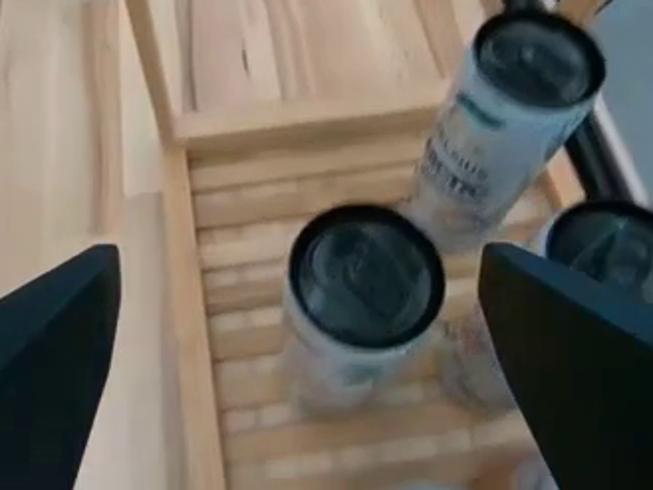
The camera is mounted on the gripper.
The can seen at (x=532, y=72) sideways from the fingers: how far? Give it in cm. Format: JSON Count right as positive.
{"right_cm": 10.9}
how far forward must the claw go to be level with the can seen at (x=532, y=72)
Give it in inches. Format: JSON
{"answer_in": 6.7}
